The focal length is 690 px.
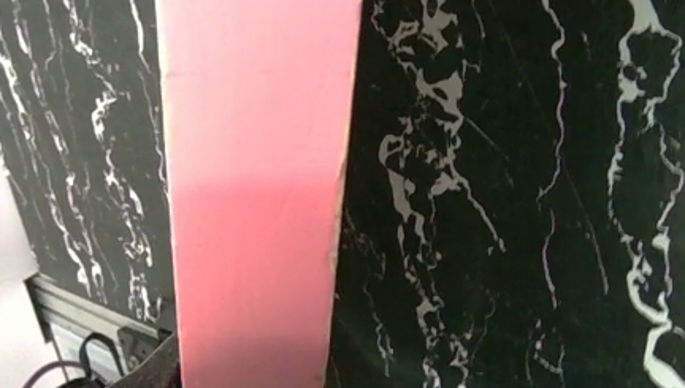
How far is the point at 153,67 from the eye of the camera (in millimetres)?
519

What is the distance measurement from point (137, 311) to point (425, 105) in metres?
0.436

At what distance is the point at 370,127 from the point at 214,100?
0.323 m

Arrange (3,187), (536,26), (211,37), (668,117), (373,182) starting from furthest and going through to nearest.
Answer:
(3,187)
(373,182)
(536,26)
(668,117)
(211,37)

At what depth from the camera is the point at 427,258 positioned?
40.7 centimetres

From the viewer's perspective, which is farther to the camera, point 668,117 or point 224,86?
point 668,117

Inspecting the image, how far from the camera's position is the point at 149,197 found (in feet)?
1.929

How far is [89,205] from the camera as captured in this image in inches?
26.36

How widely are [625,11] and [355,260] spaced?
0.724 ft

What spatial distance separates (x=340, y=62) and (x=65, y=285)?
2.601 feet

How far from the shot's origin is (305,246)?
91 millimetres

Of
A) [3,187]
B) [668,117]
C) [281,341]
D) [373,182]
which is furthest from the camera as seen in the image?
[3,187]

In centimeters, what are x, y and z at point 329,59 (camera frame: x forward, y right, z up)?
(8.0, -0.2, 1.5)

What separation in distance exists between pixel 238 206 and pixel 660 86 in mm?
255

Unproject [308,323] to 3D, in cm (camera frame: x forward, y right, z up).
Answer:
(9.6, -0.5, -1.8)

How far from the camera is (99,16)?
0.540m

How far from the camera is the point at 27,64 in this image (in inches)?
25.60

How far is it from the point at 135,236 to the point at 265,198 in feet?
1.893

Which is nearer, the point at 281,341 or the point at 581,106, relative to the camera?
the point at 281,341

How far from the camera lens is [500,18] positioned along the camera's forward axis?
0.327m

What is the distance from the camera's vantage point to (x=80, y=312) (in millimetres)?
791

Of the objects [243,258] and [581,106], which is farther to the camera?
[581,106]

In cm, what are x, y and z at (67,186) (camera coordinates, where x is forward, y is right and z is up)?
(68.9, -28.2, 0.8)
